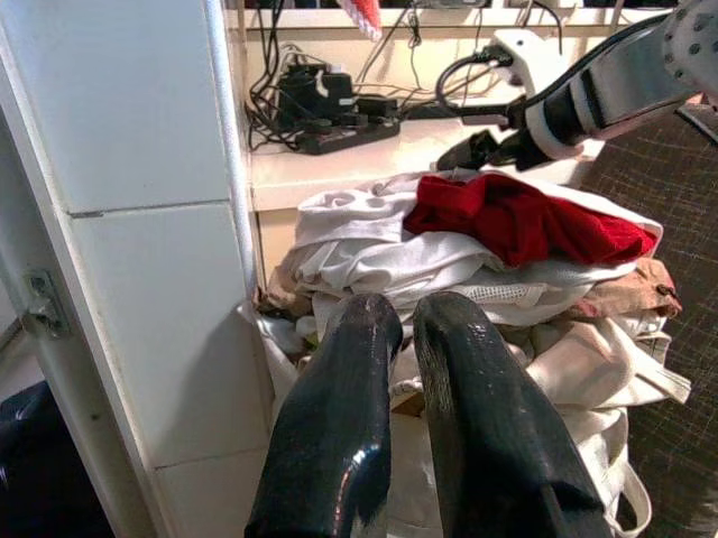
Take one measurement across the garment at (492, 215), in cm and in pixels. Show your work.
Real span ~ 17.6 cm
Edges: (417, 190), (630, 261)
Span in the image = sqrt((630 - 417)**2 + (261 - 190)**2) = 225 px
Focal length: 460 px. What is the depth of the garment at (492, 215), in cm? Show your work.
Depth = focal length * real span / span in the image = 460 * 17.6 / 225 = 36.0 cm
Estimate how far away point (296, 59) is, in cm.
105.5
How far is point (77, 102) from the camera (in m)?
0.303
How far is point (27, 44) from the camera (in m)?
0.279
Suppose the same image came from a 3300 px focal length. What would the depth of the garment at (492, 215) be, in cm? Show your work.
Depth = focal length * real span / span in the image = 3300 * 17.6 / 225 = 258.1 cm
